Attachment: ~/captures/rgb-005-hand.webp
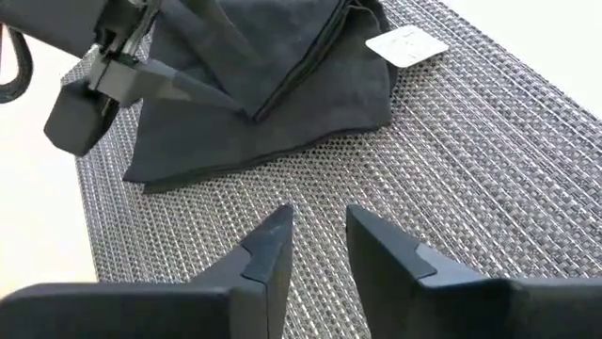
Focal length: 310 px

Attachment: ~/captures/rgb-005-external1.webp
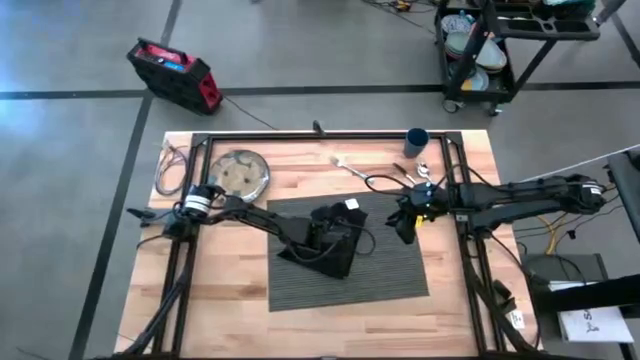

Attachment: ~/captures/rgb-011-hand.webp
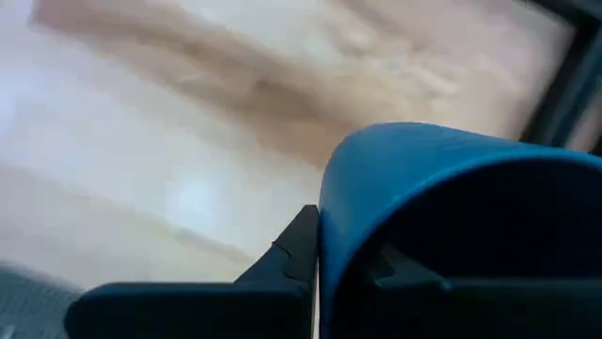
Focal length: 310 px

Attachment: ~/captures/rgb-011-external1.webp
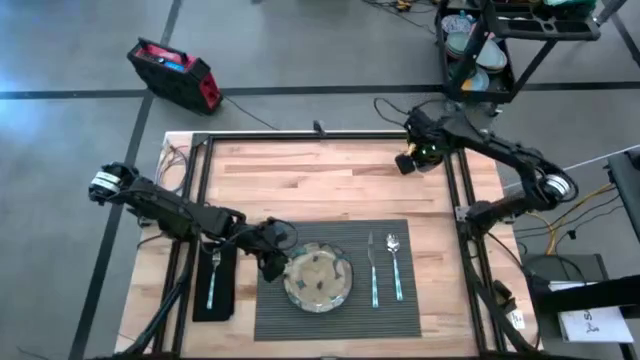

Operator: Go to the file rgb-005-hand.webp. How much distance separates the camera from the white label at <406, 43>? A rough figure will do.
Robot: ~222 millimeters.
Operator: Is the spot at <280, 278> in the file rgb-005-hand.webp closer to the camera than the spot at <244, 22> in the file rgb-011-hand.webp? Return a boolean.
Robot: True
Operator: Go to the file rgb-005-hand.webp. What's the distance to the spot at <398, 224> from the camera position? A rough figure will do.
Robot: ~188 millimeters.
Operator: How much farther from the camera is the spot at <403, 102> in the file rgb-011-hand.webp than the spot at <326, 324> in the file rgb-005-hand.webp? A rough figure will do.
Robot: 33 millimeters.
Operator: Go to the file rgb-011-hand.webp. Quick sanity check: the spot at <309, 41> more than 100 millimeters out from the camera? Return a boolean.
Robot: True
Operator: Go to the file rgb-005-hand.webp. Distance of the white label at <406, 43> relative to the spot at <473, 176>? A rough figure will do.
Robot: ~107 millimeters.
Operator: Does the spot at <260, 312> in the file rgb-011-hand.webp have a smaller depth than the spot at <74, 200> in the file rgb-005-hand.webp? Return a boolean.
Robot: True
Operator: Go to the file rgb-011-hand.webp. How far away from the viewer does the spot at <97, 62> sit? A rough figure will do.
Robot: ~204 millimeters.
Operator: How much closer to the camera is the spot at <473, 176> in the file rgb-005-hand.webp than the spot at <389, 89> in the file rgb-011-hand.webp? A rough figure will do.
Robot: 36 millimeters.
